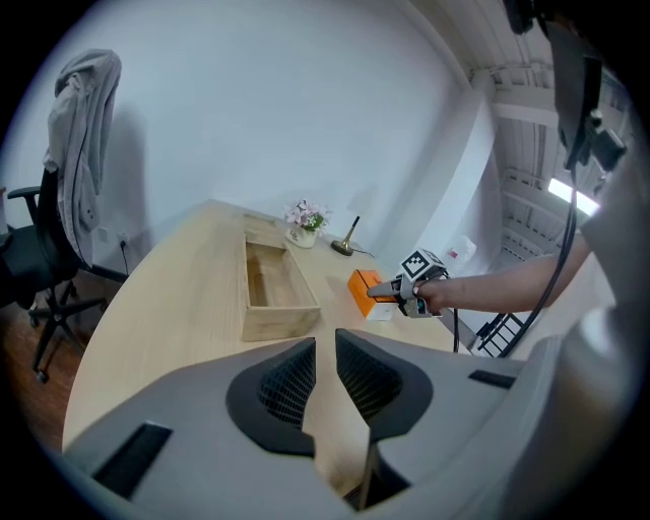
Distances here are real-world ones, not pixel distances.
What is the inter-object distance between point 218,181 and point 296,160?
1.303ft

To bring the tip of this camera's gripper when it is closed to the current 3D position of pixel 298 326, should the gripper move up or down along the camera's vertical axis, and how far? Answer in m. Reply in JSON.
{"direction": "down", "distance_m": 0.059}

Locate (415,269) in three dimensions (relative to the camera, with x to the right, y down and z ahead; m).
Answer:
(0.201, 0.025, 0.319)

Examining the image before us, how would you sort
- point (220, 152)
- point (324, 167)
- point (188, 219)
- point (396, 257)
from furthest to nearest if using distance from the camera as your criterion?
point (396, 257) > point (324, 167) > point (220, 152) > point (188, 219)

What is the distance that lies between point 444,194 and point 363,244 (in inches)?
29.76

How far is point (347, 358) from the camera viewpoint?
0.095m

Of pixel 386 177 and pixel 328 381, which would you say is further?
pixel 386 177

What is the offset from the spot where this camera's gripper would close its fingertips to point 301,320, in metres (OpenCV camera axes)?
(-0.049, 0.045, 0.122)

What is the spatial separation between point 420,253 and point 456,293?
0.387 ft

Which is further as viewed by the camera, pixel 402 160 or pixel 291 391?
pixel 402 160

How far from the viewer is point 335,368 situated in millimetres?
232

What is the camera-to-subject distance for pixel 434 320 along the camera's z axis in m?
0.563

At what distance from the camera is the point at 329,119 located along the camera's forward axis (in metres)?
0.647

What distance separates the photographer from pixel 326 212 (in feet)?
1.936

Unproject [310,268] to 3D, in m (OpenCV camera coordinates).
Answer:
(-0.054, 0.033, 0.497)

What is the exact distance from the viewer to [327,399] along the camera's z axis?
178 mm

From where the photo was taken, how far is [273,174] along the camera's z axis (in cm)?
69.6

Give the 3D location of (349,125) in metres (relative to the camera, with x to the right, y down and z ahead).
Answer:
(0.129, -0.751, 0.697)

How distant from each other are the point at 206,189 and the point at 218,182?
0.231ft

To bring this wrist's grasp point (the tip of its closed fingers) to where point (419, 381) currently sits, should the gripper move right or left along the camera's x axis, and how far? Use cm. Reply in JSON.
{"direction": "right", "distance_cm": 2.9}

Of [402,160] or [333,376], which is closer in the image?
[333,376]

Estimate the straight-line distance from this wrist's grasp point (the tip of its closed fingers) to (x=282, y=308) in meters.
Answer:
0.116

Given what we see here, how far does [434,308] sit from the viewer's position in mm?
295

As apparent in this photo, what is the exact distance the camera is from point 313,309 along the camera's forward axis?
231 mm

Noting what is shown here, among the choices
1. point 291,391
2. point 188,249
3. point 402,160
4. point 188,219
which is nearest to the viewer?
point 291,391

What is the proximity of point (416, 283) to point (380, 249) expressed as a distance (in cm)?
100.5

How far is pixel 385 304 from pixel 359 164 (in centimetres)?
83.4
